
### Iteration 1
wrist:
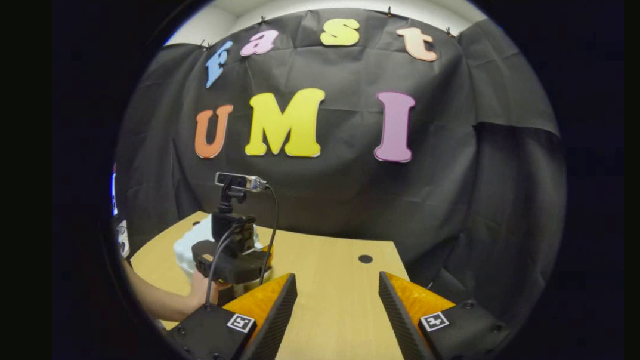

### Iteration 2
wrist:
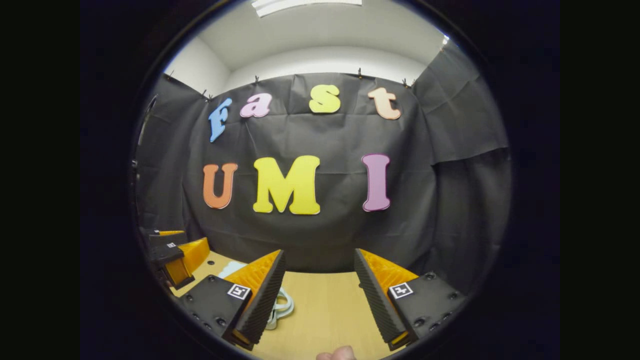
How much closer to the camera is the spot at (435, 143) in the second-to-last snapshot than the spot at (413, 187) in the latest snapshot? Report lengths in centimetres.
12.5 cm.
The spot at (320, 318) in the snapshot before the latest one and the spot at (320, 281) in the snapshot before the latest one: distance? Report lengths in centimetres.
Roughly 16.4 cm.
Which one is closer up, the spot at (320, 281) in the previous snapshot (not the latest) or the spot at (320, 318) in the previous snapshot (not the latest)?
The spot at (320, 318) in the previous snapshot (not the latest).
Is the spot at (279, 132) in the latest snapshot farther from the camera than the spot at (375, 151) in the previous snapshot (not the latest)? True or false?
True.
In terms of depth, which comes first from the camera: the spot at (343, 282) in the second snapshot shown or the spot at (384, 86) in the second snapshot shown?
The spot at (343, 282) in the second snapshot shown.
